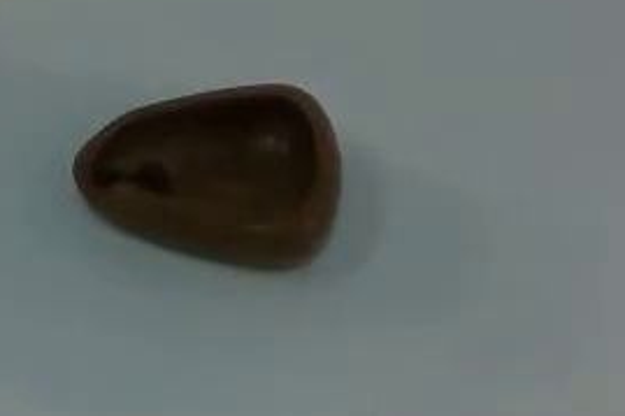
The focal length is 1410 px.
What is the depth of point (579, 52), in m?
0.564
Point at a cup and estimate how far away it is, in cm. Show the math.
Pixel: (212, 173)
Edges: (73, 177), (340, 177)
Size in the image = 340 - 73 = 267 px
Real size ≈ 9.5 cm
Depth = focal length × real size / size in the image = 1410 × 9.5 / 267 = 50.2 cm
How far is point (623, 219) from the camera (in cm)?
50.6
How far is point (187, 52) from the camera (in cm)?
57.5
